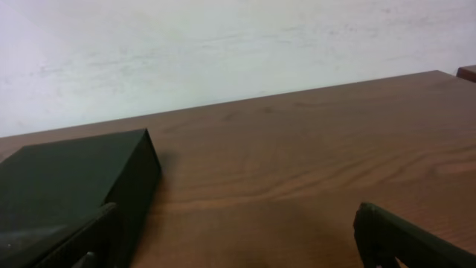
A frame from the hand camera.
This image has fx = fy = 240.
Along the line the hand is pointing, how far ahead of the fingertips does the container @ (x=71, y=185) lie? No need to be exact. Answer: About 0.15 meters.
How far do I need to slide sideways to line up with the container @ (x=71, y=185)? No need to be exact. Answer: I'd say 0.19 meters to the left.
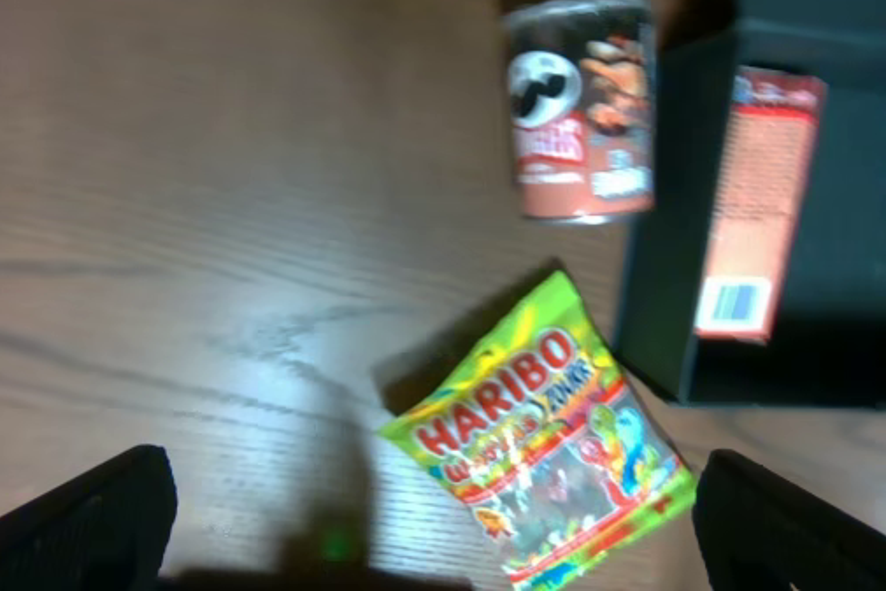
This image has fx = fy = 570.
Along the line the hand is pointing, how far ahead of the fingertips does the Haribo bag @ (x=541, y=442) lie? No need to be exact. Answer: About 0.19 meters.
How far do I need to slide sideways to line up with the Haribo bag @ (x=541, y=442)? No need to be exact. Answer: I'd say 0.07 meters to the right.
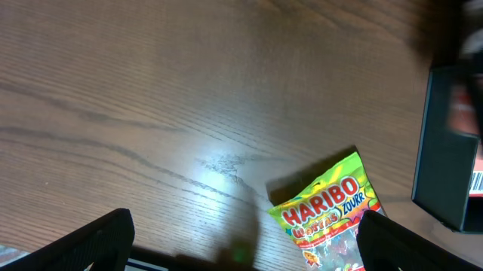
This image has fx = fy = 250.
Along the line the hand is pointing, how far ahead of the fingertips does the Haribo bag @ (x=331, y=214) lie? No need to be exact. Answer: About 0.17 meters.
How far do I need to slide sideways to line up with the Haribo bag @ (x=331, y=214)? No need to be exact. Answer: I'd say 0.12 meters to the right.
